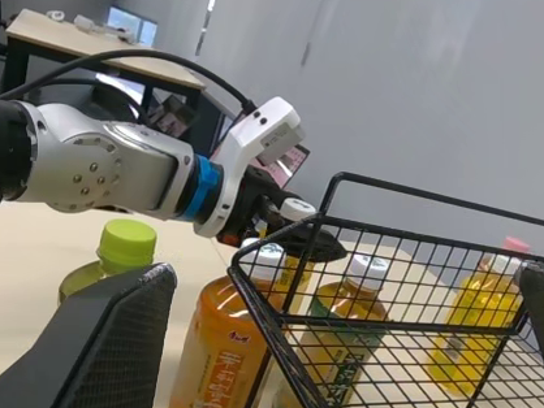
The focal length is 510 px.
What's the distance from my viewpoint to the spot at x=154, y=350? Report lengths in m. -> roughly 0.090m
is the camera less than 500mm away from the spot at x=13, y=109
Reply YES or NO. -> YES
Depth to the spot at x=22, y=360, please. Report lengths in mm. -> roughly 64mm
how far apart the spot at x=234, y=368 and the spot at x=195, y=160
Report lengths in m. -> roughly 0.141m
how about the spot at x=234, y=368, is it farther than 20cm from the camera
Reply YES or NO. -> YES
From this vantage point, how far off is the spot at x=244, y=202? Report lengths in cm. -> roughly 37.0cm
